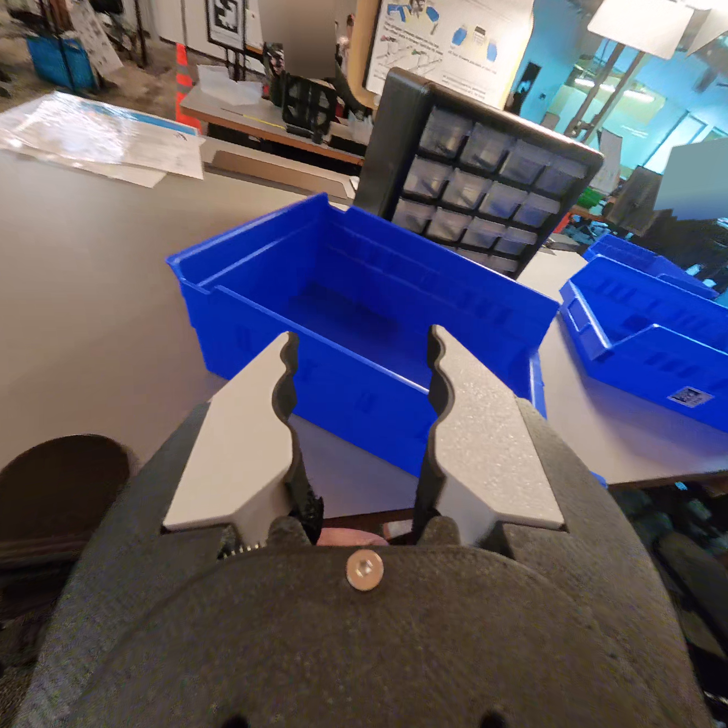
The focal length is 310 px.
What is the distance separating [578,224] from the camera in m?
3.843

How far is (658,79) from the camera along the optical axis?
4.631m

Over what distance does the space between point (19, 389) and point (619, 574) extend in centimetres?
31.5

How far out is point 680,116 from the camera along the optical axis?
4.694m

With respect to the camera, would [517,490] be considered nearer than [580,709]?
No

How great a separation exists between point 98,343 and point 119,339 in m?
0.013

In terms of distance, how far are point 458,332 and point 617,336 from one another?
0.393 metres

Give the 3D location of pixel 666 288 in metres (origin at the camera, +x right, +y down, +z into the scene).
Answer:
(0.502, -0.125, 0.506)

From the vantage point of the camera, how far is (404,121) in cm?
33.7

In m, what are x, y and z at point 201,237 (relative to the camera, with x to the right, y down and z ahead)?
(-0.203, -0.158, 0.382)

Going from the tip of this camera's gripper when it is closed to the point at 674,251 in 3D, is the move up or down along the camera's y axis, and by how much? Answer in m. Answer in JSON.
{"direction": "up", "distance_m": 0.633}

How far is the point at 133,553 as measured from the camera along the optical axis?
0.185ft

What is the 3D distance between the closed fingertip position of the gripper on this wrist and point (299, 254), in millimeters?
214

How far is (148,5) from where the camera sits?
419.6 centimetres

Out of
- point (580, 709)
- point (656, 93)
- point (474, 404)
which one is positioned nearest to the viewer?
point (580, 709)

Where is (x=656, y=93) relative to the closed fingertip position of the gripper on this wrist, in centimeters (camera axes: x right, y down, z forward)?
(448.5, -413.1, 453.6)

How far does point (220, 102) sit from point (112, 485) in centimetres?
209.7

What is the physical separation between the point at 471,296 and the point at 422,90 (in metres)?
0.209

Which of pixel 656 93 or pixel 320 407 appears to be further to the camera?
pixel 656 93

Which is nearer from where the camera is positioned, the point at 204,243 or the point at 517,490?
the point at 517,490

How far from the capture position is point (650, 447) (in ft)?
1.197

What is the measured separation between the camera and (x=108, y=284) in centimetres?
28.7

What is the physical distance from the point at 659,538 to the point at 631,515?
1.145 metres

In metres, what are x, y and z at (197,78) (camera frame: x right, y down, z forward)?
(-1.755, -3.009, 3.217)

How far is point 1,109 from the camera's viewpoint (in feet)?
7.396

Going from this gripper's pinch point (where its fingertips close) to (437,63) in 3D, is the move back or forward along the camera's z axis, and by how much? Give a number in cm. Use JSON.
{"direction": "forward", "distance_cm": 43.6}

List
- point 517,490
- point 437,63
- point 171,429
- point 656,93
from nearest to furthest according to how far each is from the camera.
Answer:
1. point 517,490
2. point 171,429
3. point 437,63
4. point 656,93
